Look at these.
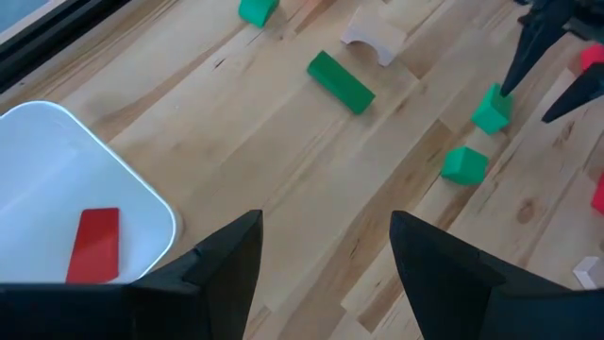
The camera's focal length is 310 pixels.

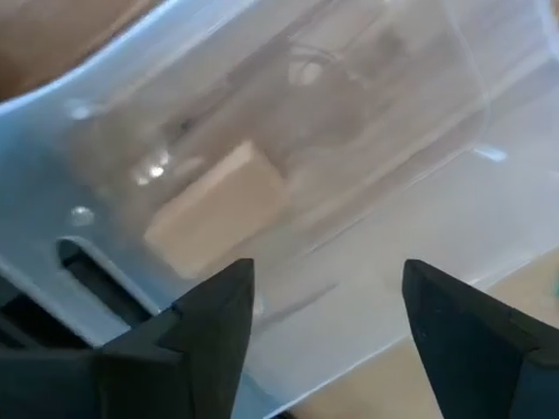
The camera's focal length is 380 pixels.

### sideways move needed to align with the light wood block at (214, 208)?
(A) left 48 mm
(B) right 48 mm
(A) left 48 mm

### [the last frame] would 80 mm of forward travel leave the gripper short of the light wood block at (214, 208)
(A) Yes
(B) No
(B) No

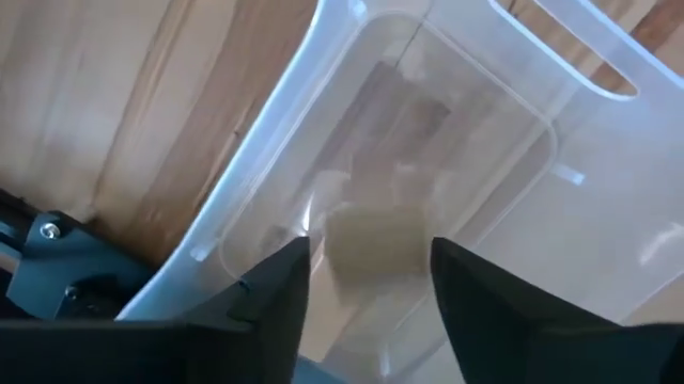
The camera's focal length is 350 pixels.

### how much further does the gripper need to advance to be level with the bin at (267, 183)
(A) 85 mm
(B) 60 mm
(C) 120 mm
(A) 85 mm

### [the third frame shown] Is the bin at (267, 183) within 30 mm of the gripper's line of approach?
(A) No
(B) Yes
(A) No

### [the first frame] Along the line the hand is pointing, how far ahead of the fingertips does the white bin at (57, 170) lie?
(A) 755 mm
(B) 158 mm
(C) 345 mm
(B) 158 mm

